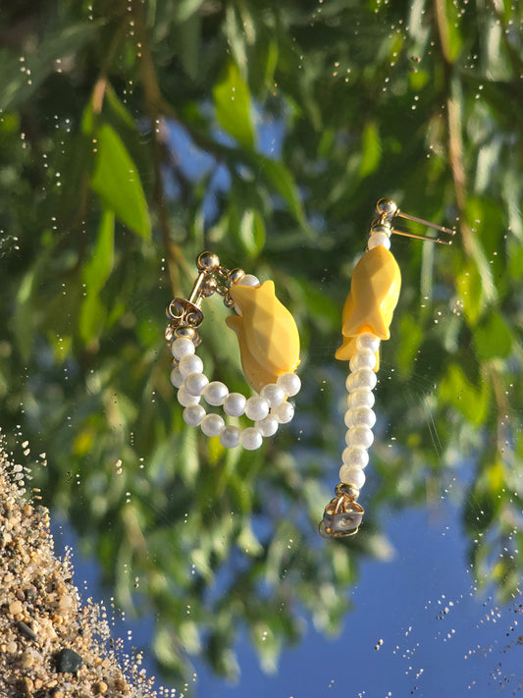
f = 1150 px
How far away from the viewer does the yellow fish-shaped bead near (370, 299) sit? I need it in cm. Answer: 17.6 centimetres
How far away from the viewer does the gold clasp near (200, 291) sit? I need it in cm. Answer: 18.0 centimetres
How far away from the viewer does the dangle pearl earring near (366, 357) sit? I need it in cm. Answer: 17.6 centimetres
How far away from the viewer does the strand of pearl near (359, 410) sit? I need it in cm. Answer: 17.6 centimetres
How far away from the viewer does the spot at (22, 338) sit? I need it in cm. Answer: 17.9 centimetres
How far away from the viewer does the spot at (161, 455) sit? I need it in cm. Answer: 17.9 centimetres
